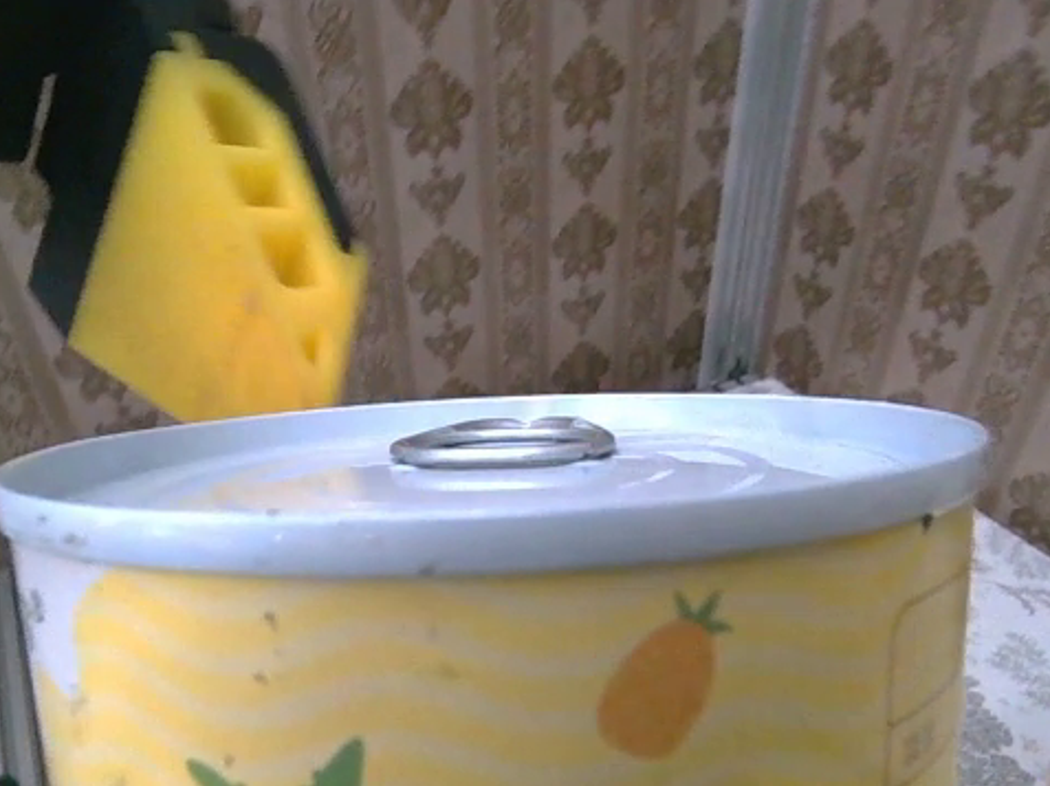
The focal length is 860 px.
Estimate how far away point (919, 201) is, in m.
0.695
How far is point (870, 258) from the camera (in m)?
0.755
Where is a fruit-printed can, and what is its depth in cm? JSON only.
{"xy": [474, 721], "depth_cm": 3.9}
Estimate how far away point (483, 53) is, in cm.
64.7
